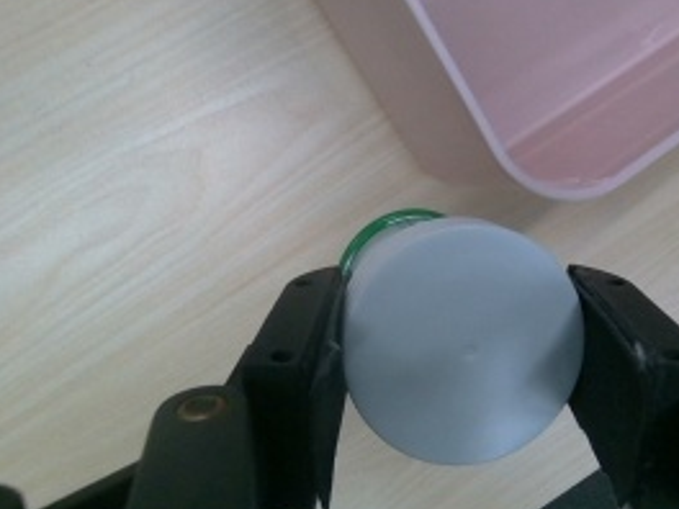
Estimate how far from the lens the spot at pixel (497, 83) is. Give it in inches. 10.3 in
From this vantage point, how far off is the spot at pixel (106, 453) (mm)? 275 mm
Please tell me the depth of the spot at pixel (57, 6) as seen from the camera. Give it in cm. 24.9 cm
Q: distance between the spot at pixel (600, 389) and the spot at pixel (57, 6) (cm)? 26.0 cm
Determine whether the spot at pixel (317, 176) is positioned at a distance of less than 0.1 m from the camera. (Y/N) N
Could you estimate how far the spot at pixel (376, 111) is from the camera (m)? 0.262 m
